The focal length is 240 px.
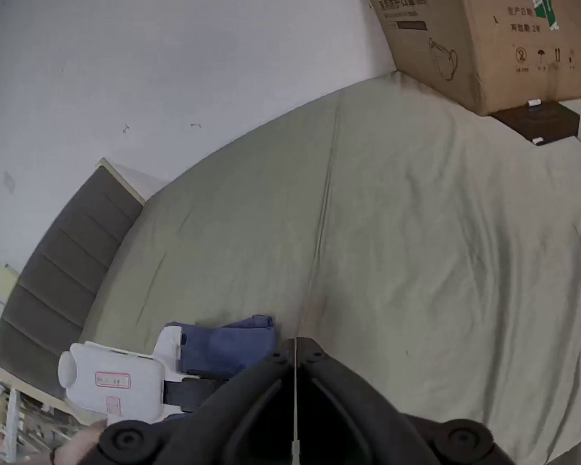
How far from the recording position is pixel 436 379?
0.613ft

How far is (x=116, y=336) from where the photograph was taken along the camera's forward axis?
517 millimetres

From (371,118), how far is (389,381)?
620mm

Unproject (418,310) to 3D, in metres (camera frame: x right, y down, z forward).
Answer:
(0.149, 0.089, 0.245)

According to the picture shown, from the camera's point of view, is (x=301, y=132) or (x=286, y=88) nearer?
(x=301, y=132)

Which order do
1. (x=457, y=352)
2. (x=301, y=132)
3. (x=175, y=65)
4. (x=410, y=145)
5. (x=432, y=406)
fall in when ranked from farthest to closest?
1. (x=175, y=65)
2. (x=301, y=132)
3. (x=410, y=145)
4. (x=457, y=352)
5. (x=432, y=406)

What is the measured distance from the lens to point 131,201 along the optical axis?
1.19m

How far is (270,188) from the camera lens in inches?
22.86

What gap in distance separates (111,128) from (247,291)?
4.019 feet

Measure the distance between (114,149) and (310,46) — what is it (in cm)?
111.7

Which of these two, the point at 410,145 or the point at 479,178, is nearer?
the point at 479,178

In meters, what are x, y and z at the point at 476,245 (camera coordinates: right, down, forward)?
(0.241, 0.015, 0.252)

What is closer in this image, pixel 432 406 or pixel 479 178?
pixel 432 406

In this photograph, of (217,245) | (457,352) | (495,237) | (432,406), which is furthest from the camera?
(217,245)

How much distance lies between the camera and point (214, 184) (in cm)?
79.5

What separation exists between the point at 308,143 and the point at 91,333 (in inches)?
38.42

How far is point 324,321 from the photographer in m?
0.29

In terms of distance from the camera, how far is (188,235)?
64.1 centimetres

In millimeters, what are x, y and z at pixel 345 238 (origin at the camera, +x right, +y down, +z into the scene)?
(86, 8, 369)

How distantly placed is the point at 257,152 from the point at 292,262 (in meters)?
0.53

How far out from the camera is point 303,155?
614 mm

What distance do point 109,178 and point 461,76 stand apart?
1574 mm

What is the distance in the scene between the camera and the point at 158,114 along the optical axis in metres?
0.96
